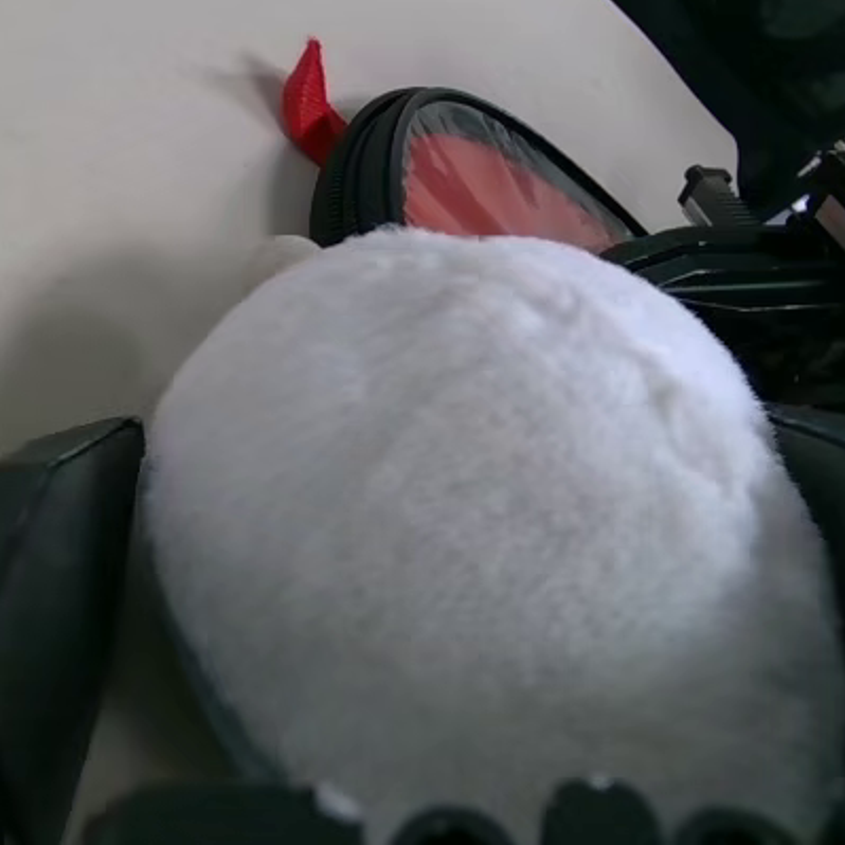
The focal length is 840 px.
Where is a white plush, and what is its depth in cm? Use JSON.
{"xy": [492, 530], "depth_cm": 7.0}
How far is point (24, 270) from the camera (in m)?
0.122
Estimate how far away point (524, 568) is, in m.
0.068
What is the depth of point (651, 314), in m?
0.088
